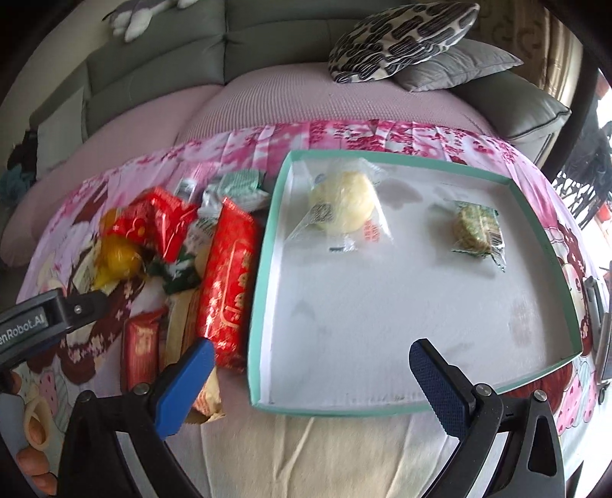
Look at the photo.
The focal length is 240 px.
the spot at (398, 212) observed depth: 8.2 in.
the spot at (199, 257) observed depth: 6.3 in.
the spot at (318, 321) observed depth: 6.4 in.
